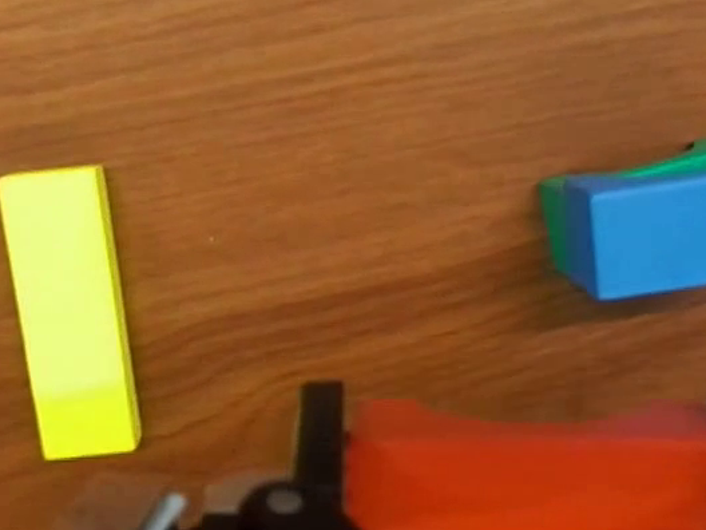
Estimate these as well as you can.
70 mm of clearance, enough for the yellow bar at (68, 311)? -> Yes.
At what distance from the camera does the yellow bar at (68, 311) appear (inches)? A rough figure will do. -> 12
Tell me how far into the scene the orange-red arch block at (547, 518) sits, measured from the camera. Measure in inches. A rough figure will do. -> 6
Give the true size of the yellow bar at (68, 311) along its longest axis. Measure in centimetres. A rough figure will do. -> 9
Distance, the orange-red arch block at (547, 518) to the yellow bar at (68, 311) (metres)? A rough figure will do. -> 0.19
